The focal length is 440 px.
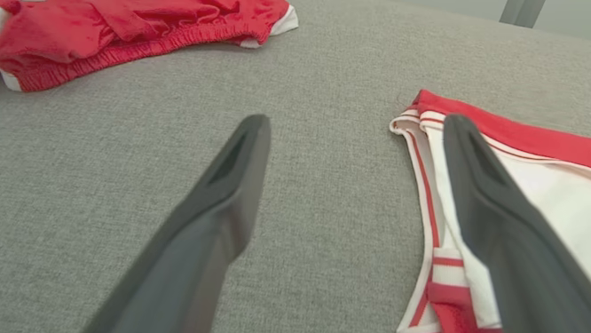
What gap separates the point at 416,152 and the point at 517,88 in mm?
155

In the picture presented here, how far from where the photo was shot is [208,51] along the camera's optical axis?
0.35 metres

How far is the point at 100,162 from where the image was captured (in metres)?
0.26

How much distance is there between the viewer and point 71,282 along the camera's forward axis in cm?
21.6

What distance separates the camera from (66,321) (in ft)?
0.68

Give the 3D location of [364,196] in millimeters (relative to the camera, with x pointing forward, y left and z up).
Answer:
(257, -41, -17)

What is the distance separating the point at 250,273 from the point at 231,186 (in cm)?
14.8

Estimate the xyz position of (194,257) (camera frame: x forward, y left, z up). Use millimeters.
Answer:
(75, 16, -14)

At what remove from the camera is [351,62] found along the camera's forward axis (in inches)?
14.11

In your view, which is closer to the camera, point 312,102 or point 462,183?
point 462,183

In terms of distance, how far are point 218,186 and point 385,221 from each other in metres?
0.18

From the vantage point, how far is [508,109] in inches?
12.96

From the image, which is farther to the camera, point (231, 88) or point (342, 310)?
point (231, 88)

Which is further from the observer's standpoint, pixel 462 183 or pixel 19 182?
pixel 19 182

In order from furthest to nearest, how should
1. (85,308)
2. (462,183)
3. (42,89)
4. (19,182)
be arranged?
1. (42,89)
2. (19,182)
3. (85,308)
4. (462,183)

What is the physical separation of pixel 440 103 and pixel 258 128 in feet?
0.73

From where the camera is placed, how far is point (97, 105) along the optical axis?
0.29m

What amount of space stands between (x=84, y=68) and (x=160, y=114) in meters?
0.07

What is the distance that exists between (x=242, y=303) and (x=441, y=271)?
3.76 inches

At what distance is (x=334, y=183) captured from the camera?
0.26 meters

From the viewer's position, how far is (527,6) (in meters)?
0.77

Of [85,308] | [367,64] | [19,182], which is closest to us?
[85,308]

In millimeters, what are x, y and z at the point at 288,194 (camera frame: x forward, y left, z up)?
(254, 3, -16)
